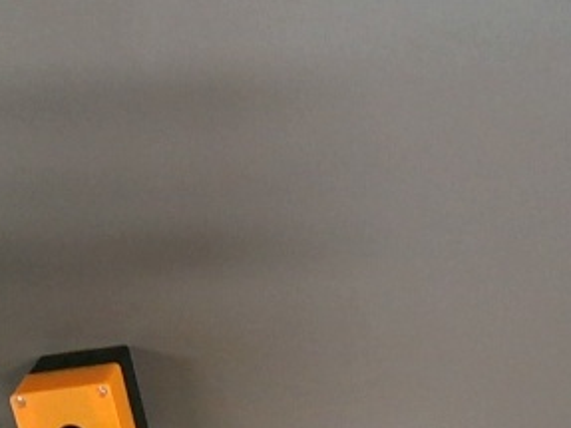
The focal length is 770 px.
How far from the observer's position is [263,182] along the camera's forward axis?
1.830ft

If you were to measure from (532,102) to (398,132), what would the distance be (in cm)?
9.6

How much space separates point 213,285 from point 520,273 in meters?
0.230

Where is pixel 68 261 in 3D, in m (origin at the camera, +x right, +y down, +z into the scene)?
(-0.160, 0.036, 0.579)

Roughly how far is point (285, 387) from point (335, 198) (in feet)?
0.517

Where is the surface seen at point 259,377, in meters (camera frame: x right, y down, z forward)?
(-0.020, 0.128, 0.601)

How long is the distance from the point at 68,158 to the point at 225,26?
0.480 ft

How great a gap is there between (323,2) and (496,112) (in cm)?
14.2

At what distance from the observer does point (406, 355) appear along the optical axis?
591mm

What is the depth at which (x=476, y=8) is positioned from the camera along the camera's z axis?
0.519 meters

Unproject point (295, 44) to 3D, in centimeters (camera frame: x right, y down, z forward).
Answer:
(0.7, -11.5, 53.0)

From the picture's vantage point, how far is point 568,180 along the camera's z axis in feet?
1.802

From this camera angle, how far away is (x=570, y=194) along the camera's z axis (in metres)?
0.552

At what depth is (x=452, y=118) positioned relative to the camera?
540 millimetres

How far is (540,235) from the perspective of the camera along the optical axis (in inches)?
22.11

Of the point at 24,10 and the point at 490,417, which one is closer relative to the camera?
the point at 24,10

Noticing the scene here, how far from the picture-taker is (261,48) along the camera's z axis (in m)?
0.532

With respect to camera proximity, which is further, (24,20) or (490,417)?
(490,417)

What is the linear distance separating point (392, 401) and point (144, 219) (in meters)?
0.239

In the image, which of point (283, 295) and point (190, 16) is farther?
point (283, 295)

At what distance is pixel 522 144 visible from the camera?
543 mm
